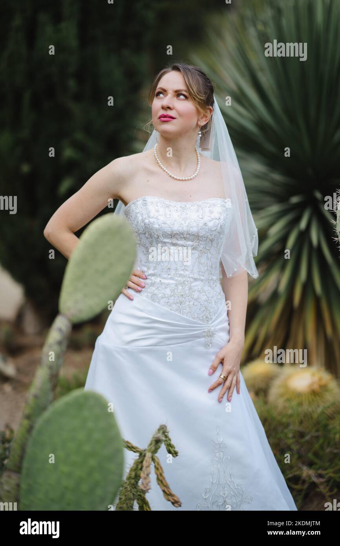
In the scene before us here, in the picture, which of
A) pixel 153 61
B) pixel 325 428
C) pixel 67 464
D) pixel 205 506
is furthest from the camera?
pixel 153 61

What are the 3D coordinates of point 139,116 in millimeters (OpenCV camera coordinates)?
(-329, -1713, 6445)

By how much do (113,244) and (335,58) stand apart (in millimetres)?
4202

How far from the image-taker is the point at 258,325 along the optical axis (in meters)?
5.10

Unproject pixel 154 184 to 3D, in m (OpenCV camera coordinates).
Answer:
(-0.07, -0.42, 2.79)

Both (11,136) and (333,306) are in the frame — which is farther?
(11,136)

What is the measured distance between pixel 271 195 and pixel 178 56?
915 cm

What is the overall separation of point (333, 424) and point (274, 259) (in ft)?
5.50

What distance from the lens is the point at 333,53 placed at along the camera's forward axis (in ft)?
16.7

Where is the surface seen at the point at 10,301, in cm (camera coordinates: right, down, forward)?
(-207, 37, 762)

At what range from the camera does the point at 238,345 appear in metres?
2.79

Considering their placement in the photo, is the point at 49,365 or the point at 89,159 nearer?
the point at 49,365

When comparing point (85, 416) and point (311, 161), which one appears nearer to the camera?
point (85, 416)

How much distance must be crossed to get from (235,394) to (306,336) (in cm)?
228

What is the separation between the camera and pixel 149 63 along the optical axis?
44.8 ft

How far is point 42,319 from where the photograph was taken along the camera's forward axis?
6.70m

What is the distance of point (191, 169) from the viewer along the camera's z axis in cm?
290

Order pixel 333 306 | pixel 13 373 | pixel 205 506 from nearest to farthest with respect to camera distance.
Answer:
pixel 205 506
pixel 333 306
pixel 13 373

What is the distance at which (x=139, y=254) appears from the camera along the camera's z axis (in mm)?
2818

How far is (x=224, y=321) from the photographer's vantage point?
2.84 metres

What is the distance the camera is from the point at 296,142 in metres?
5.18

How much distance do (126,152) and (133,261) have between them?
4846mm

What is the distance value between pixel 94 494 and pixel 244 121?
445cm
